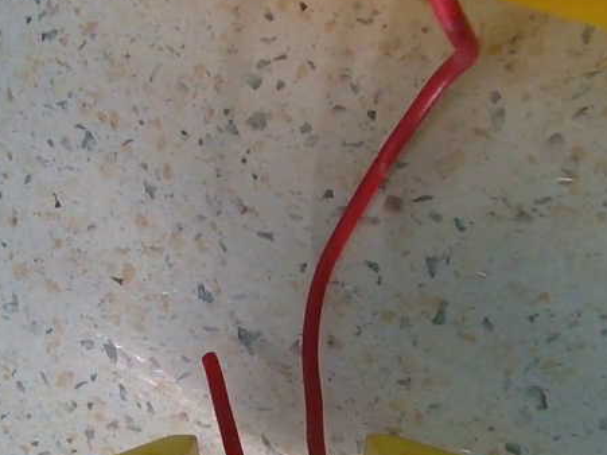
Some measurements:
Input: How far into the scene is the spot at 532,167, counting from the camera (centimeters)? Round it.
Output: 9 centimeters, roughly.
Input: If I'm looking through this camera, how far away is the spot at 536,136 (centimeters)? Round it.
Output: That's 9 centimeters.
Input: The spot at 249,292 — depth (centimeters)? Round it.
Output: That's 10 centimeters.
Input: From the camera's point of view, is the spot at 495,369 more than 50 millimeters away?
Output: yes
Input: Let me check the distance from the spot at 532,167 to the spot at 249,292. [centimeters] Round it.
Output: 5 centimeters
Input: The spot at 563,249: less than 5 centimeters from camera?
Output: no
